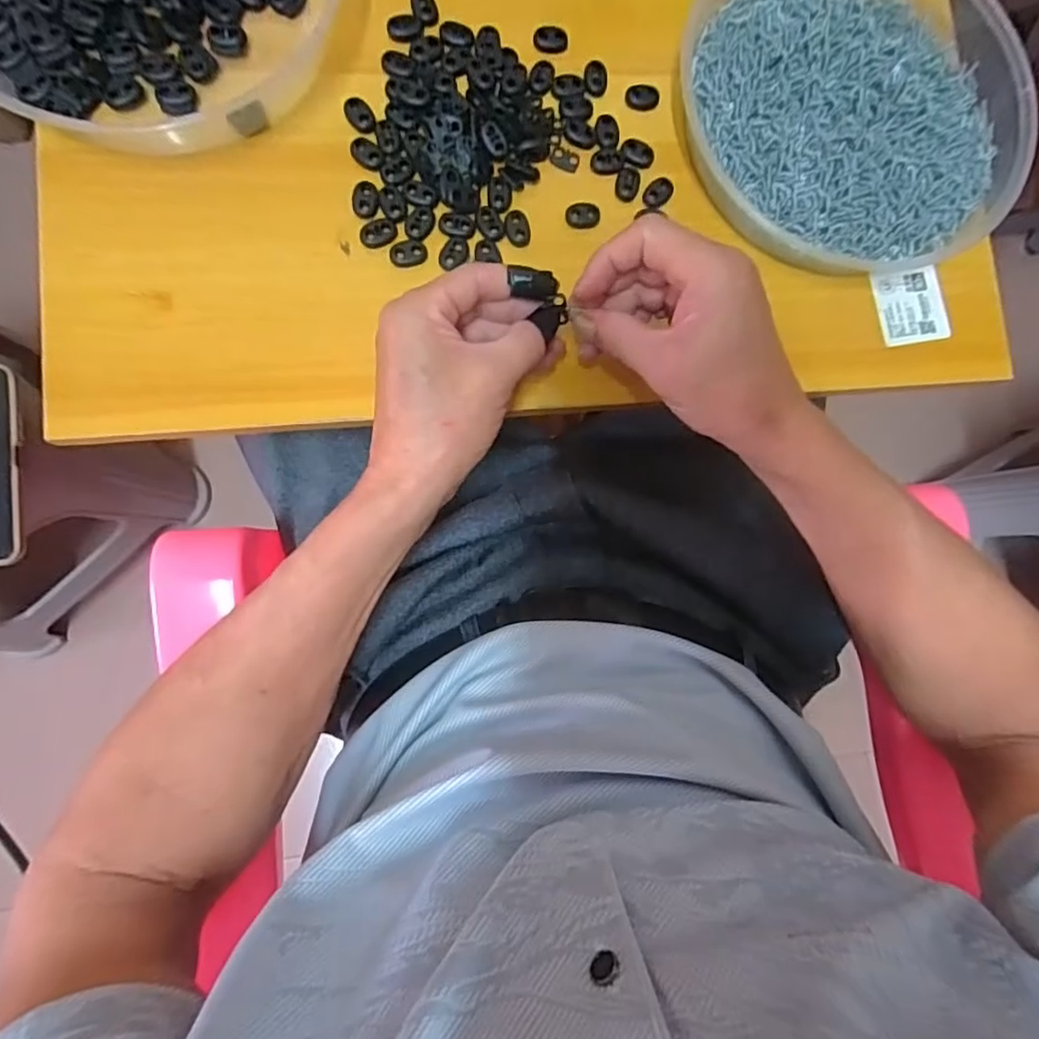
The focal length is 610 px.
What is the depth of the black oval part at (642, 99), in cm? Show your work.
Edges: (624, 98), (659, 98)
True size ≈ 2.2 cm
Size in pixels = 659 - 624 = 35 px
Depth = focal length · true size / size in pixels = 610 · 2.2 / 35 = 38.3 cm
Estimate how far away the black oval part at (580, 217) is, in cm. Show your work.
Edges: (564, 216), (600, 216)
True size ≈ 2.2 cm
Size in pixels = 600 - 564 = 36 px
Depth = focal length · true size / size in pixels = 610 · 2.2 / 36 = 37.3 cm
